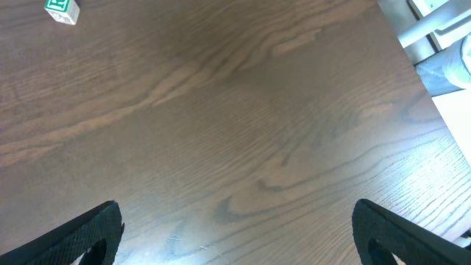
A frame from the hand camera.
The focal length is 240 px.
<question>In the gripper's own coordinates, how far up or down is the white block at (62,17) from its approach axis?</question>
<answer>up: 8.0 centimetres</answer>
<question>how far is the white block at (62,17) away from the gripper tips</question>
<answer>about 42.4 centimetres</answer>
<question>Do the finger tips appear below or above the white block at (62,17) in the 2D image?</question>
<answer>below</answer>
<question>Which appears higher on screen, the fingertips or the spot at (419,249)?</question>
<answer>the fingertips</answer>
